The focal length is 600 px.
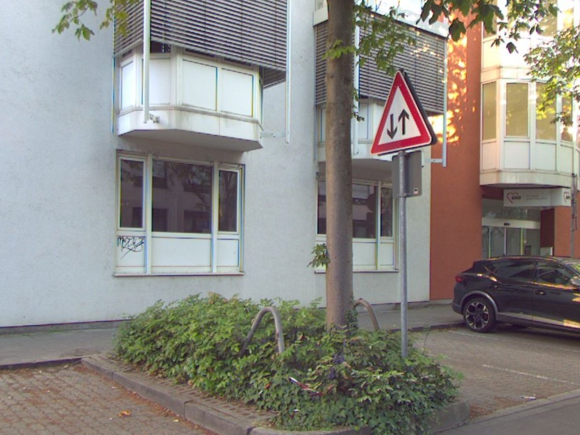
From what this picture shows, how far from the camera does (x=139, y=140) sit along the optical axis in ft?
35.0

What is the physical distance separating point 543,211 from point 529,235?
97 cm

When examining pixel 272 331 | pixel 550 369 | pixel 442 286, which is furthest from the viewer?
pixel 442 286

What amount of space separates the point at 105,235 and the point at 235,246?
2793 millimetres

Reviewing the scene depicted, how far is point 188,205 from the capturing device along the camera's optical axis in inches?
581

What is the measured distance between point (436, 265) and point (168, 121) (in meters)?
9.39

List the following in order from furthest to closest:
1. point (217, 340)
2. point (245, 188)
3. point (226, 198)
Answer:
1. point (226, 198)
2. point (245, 188)
3. point (217, 340)

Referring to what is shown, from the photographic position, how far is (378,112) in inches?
239

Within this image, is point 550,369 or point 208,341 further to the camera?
point 550,369

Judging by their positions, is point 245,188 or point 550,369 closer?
point 550,369

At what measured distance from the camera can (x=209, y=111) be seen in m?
10.3

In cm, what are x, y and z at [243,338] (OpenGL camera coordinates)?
(-47, -116, -590)

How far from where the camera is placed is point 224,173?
46.3 feet

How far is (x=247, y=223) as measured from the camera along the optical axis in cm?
1214

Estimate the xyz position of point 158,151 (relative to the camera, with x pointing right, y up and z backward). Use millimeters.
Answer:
(-2434, 1162, -10933)

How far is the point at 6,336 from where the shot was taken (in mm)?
8668

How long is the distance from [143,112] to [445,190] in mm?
10041

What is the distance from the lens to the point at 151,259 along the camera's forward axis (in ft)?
35.6

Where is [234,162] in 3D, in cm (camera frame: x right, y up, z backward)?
(-114, 106, -1207)

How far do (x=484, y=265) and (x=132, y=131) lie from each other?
7408mm

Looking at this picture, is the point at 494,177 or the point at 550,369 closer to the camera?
the point at 550,369

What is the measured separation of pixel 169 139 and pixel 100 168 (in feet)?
4.84

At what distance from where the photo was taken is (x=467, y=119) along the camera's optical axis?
57.6 ft
